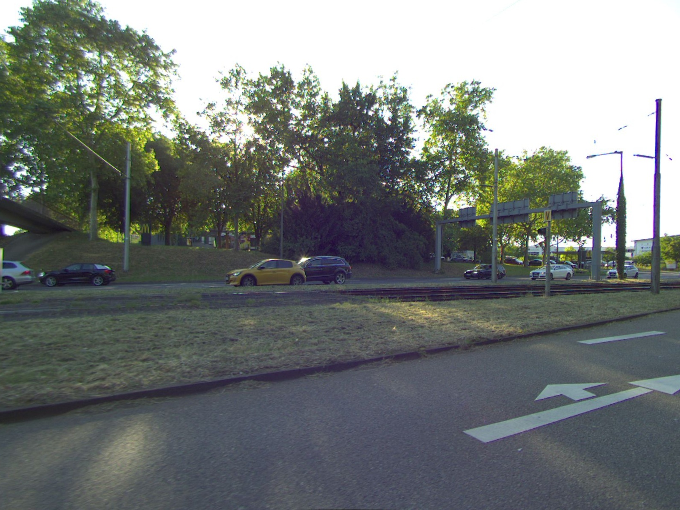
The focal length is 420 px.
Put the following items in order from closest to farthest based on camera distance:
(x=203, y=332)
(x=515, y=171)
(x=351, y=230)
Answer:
1. (x=203, y=332)
2. (x=351, y=230)
3. (x=515, y=171)

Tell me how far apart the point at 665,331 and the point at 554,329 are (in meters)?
2.68

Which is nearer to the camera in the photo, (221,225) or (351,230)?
(351,230)

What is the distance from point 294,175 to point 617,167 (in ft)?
98.3

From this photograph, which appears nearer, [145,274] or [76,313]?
[76,313]

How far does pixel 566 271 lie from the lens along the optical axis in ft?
127

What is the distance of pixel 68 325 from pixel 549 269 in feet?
125

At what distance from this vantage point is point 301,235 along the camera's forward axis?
42.0m

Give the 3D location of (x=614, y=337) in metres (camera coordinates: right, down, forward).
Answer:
(5.51, 1.58, 8.24)

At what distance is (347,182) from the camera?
43.1 metres

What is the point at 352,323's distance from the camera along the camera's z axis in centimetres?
878

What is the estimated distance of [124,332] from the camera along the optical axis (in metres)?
7.56

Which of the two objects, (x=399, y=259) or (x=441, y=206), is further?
(x=441, y=206)

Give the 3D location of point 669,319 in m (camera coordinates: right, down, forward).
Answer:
(8.70, 1.64, 10.80)

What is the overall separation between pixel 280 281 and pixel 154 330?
13506 mm

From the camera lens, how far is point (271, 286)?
18924 mm

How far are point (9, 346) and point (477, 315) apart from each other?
29.4 ft

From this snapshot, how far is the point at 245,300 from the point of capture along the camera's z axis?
12.5 meters

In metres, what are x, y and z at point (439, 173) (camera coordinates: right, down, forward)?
(11.00, -8.66, 46.14)

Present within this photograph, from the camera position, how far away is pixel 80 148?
3929 cm

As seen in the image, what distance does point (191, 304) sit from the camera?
11.2 m

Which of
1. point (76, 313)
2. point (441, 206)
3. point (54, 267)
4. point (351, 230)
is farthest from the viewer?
point (441, 206)

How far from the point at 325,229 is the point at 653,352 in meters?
35.0
